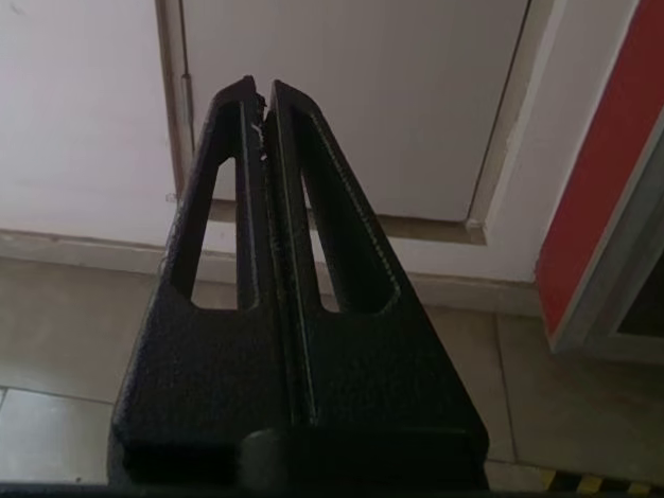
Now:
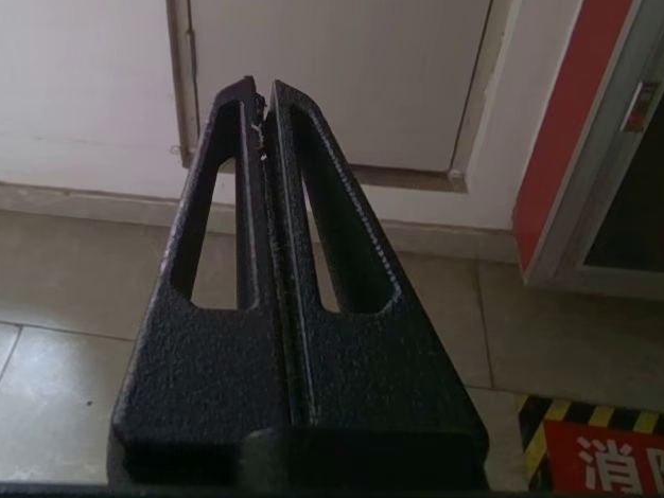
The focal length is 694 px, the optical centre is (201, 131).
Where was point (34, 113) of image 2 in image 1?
[19, 158]
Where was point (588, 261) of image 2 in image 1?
[622, 328]
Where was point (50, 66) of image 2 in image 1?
[34, 110]
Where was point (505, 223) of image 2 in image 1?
[527, 275]
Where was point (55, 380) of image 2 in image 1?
[42, 452]
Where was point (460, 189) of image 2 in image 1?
[478, 240]
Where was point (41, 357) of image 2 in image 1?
[27, 424]
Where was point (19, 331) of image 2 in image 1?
[3, 394]
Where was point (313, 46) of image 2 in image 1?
[320, 91]
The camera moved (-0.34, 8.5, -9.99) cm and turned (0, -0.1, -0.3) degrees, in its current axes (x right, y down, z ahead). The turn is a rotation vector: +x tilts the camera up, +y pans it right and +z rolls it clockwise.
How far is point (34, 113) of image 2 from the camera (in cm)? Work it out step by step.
In image 1: (19, 158)
Lens distortion: small
With the camera's turn undone = (19, 158) rotated by (0, 0.1, 0.3) degrees = (20, 157)
Shift in y = 157 - 113 = 44 px
Pixels from centre = 157 - 131 = 26 px
Depth = (focal length · move down - pixels from centre · move ahead) / shift = (694 · 8.5 - 26 · (-9.99)) / 44 = (5899 - (-259.74)) / 44 = 6158.74 / 44 = 140.0 cm
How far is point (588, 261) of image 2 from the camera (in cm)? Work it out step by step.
In image 1: (622, 328)
Lens distortion: small
With the camera's turn undone = (622, 328) rotated by (0, 0.1, 0.3) degrees = (623, 330)
Shift in y = 330 - 261 = 69 px
Pixels from centre = 330 - 131 = 199 px
Depth = (focal length · move down - pixels from centre · move ahead) / shift = (694 · 8.5 - 199 · (-9.99)) / 69 = (5899 - (-1988.01)) / 69 = 7887.01 / 69 = 114.3 cm
